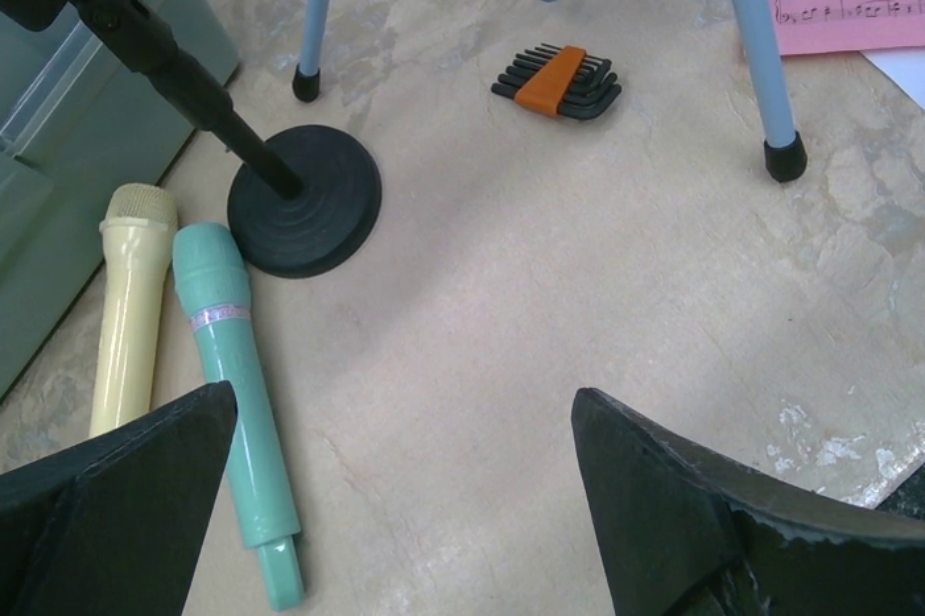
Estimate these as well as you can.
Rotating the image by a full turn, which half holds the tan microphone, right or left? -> left
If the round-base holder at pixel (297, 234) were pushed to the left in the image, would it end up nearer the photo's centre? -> no
